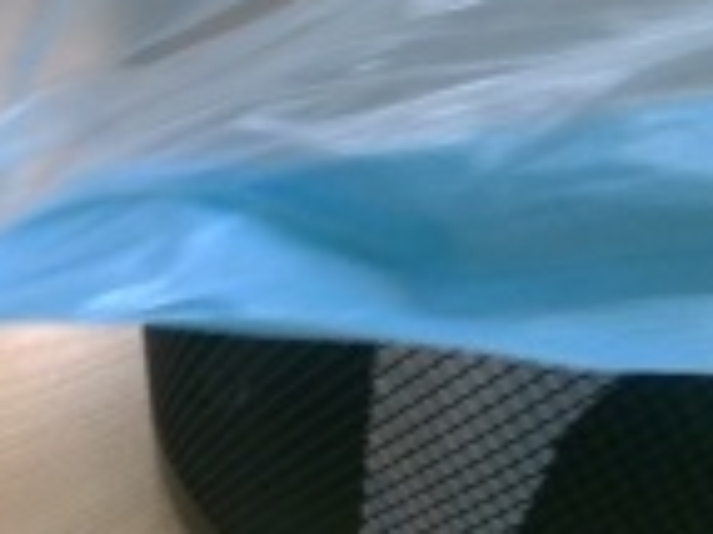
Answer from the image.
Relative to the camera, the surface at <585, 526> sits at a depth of 7.1 inches.
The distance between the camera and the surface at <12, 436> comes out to 10.2 inches.
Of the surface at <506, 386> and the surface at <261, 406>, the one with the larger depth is the surface at <261, 406>.
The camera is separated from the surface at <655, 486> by 6.9 inches.
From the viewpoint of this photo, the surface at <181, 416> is 8.9 inches away.
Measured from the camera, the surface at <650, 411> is 6.7 inches away.
